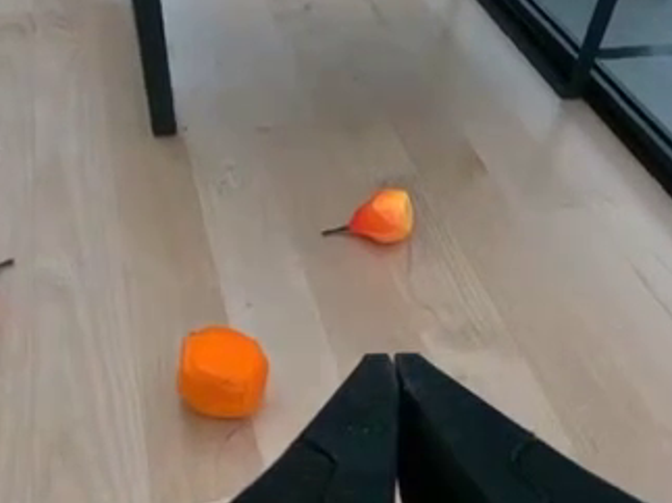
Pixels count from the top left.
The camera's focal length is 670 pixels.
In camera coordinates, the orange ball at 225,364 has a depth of 28.6 cm.
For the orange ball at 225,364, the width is 3.7 cm.
